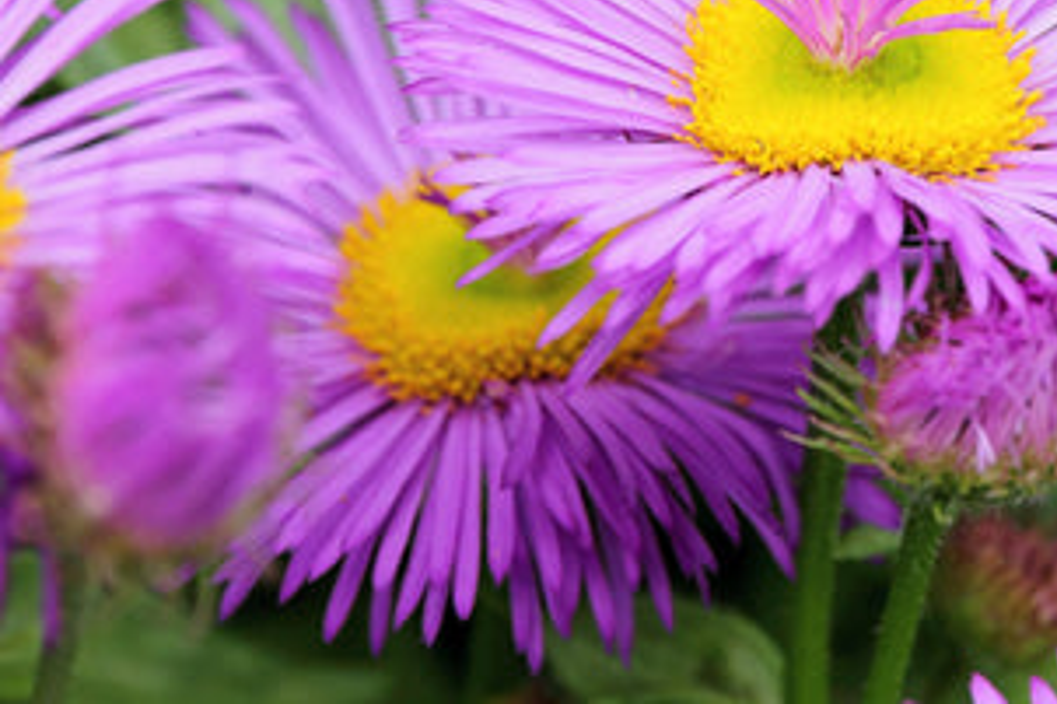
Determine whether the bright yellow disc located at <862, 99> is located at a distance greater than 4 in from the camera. Yes
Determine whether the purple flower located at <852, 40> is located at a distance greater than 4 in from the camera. Yes
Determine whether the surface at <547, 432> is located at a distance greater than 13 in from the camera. No
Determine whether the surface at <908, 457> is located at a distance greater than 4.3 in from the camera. Yes
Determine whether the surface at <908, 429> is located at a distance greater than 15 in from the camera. No
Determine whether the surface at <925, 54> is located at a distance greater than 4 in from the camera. Yes
